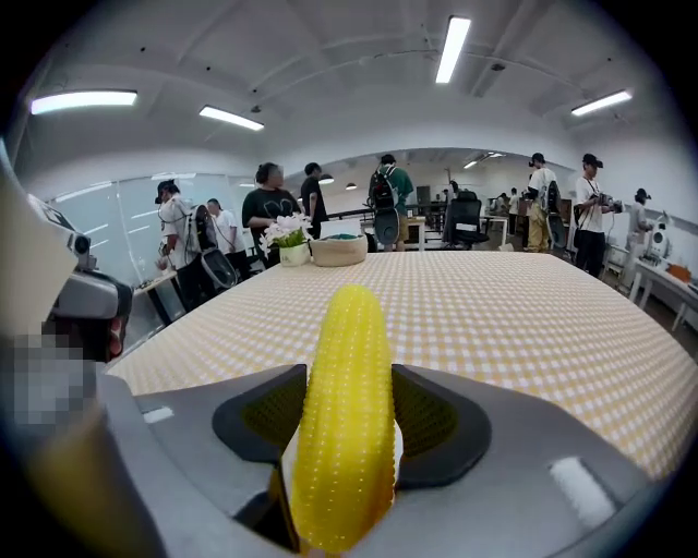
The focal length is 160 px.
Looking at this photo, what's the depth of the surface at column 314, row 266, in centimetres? 57.6 centimetres
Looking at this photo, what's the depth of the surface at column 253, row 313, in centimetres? 31.8 centimetres
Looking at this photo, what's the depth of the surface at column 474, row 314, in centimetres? 22.0 centimetres
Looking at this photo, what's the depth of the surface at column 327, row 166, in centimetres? 316.8 centimetres
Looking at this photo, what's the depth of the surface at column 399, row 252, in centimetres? 61.0 centimetres
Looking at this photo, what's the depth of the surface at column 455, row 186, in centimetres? 240.9 centimetres
